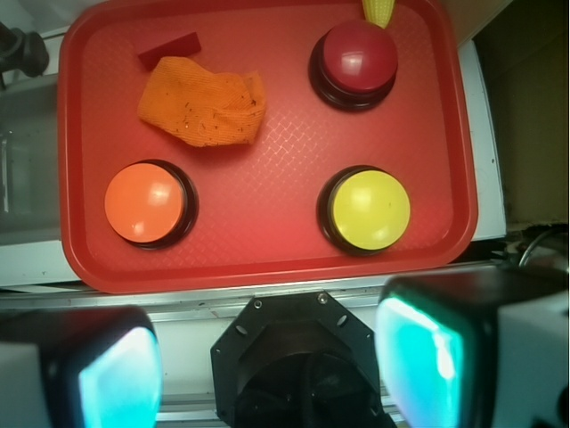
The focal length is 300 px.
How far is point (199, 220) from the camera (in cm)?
29.3
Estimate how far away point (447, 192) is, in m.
0.30
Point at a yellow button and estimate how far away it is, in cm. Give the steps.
Position in the image: (370, 204)
Opposite edges: (371, 170), (371, 250)
Apparent size = 250 − 170 = 80 px
True size ≈ 7.2 cm
Depth = focal length × true size ÷ apparent size = 300 × 7.2 ÷ 80 = 27.0 cm
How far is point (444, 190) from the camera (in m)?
0.30
